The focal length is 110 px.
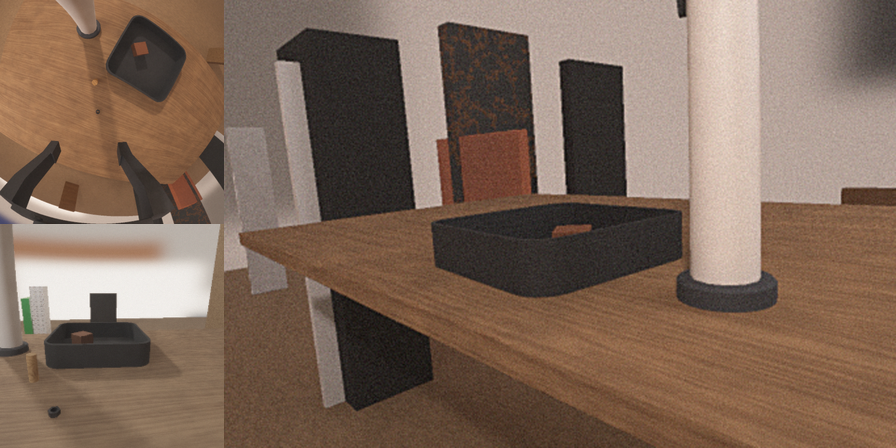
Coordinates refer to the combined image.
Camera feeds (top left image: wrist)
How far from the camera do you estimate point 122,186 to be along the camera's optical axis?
186.4 cm

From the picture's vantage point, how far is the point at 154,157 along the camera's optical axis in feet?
1.930

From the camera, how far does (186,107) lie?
1.577 ft

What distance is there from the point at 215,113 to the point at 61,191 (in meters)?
3.002

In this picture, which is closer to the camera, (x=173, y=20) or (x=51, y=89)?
(x=51, y=89)

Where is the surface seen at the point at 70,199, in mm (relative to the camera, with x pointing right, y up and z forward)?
(-696, -1584, 1385)

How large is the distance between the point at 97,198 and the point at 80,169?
229.4 centimetres

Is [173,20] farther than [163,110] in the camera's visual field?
Yes

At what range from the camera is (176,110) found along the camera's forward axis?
48.0cm

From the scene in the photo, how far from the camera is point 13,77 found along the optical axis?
1.127ft

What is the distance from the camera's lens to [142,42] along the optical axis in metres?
0.315

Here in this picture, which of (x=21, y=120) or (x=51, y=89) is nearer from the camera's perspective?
(x=51, y=89)

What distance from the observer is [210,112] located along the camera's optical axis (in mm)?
515

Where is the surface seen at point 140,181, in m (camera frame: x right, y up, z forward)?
(0.023, -0.053, 0.070)

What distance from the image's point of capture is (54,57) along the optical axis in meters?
0.346

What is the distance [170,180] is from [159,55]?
0.992 m

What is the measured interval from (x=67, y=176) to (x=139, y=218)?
1.590 metres
